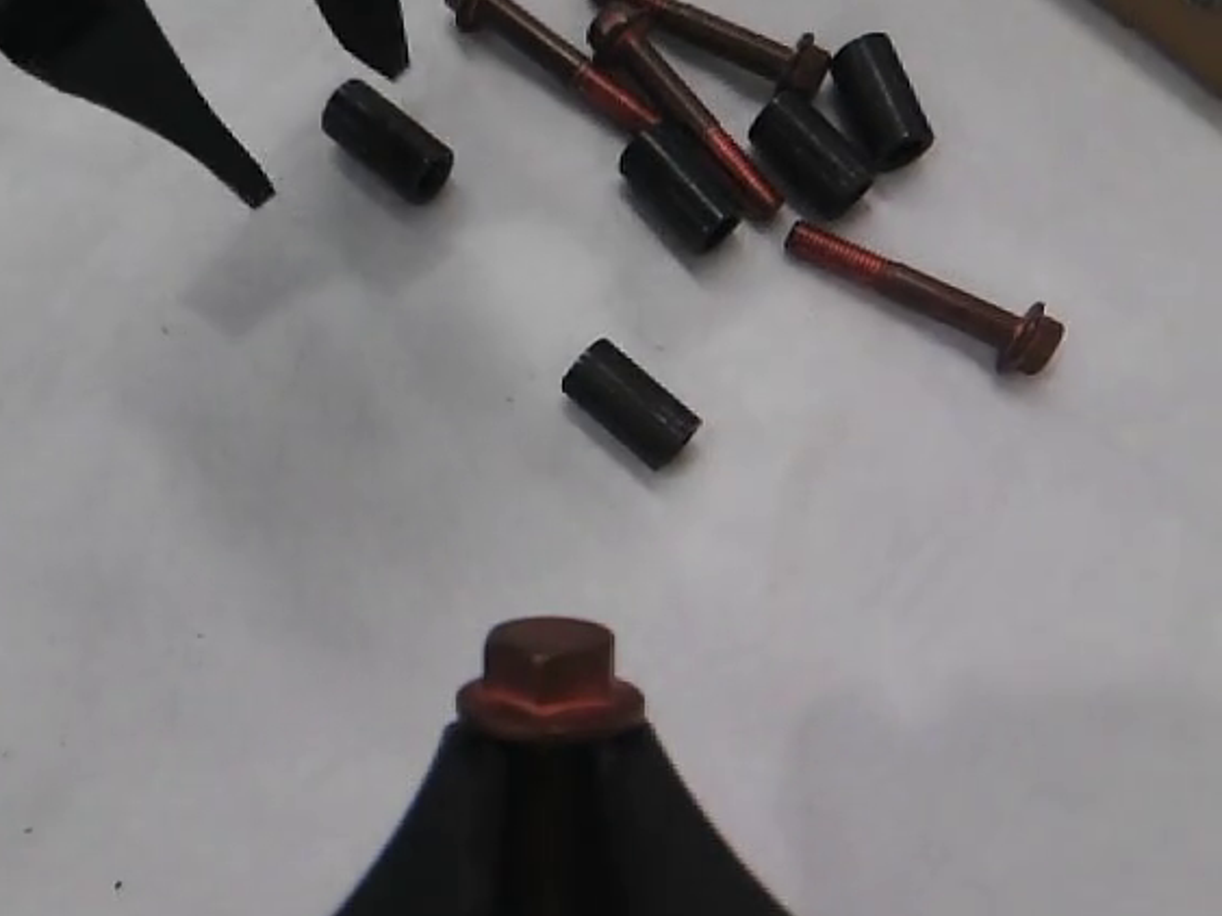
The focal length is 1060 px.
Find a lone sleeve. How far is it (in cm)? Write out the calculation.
Position in the image: (387, 140)
Edges: (331, 98), (443, 186)
Apparent size = √((443 − 331)² + (186 − 98)²) = 142 px
Real size ≈ 3.7 cm
Distance from the camera = focal length × real size ÷ apparent size = 1060 × 3.7 ÷ 142 = 27.6 cm
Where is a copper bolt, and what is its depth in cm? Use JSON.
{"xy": [550, 684], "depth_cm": 10.4}
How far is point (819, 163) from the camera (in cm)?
28.7
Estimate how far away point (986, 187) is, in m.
0.302
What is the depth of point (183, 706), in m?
0.259
